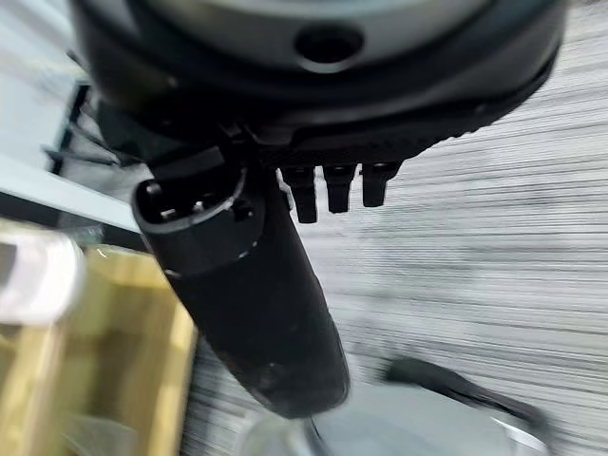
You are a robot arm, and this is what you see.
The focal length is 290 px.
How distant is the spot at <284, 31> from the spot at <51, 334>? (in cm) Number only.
37.6
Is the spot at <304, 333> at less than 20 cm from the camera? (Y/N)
Y.
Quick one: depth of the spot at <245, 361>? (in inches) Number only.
3.1
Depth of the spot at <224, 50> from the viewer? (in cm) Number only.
4.1
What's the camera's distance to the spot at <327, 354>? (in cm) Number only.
8.5
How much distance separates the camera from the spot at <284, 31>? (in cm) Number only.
4.0
